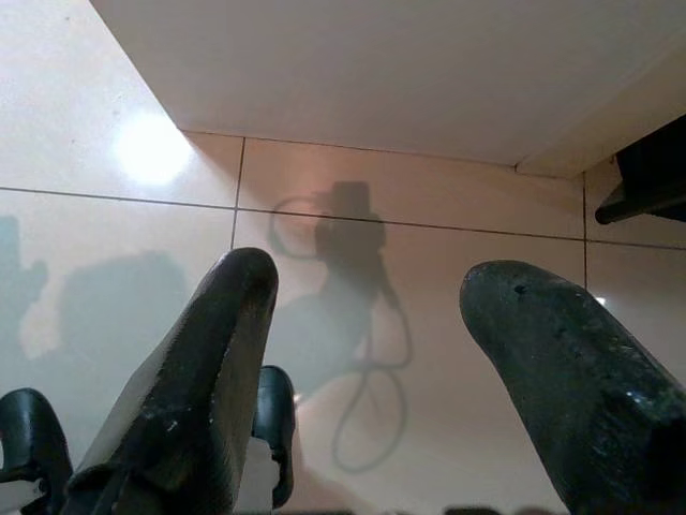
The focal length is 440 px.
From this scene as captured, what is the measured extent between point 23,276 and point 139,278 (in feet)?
0.56

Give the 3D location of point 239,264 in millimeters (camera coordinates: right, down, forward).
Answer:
(-23, 2, 90)

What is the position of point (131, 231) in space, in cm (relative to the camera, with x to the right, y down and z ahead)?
(-33.2, -3.5, 65.2)

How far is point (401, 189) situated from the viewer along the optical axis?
697mm

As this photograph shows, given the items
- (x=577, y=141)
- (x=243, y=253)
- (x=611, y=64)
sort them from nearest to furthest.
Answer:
1. (x=243, y=253)
2. (x=611, y=64)
3. (x=577, y=141)

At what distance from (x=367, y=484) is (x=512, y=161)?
1.811ft

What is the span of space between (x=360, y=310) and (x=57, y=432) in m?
0.47

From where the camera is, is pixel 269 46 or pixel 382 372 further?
pixel 382 372

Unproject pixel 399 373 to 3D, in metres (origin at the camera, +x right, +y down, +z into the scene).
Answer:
(0.077, 0.184, 0.664)

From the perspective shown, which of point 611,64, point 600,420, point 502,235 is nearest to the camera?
point 600,420

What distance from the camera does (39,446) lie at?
0.58 meters

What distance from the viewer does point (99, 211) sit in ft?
2.13

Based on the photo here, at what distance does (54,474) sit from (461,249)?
2.194ft

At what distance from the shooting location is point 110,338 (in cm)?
63.6

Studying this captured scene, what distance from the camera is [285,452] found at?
610 mm

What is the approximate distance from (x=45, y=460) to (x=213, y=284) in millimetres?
689

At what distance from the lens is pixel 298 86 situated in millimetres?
530

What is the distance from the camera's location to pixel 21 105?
656mm

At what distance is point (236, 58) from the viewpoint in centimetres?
48.3

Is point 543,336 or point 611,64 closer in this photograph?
point 543,336

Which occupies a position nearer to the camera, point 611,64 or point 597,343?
point 597,343

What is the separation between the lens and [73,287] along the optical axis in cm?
63.9
